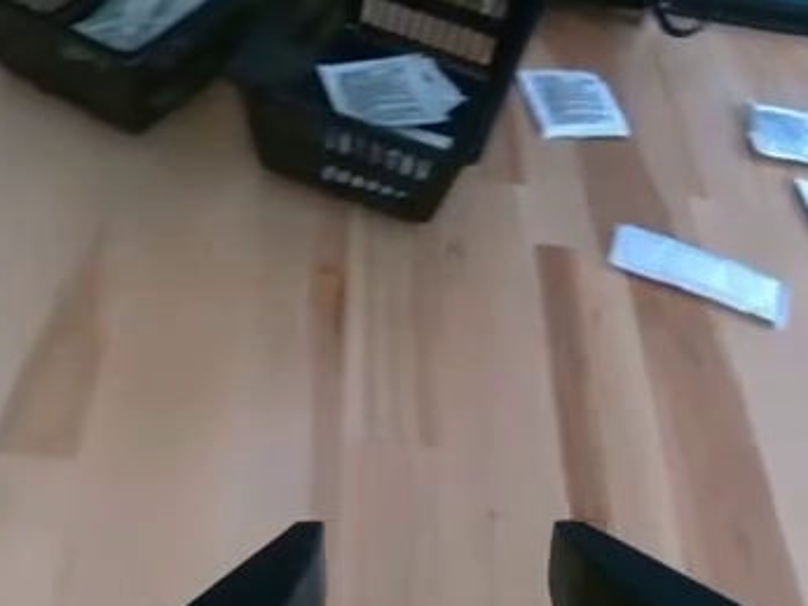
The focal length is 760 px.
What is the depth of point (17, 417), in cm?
27.4
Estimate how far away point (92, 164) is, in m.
0.34
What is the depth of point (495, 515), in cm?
28.3
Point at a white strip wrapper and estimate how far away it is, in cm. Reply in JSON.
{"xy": [661, 258], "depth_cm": 36.8}
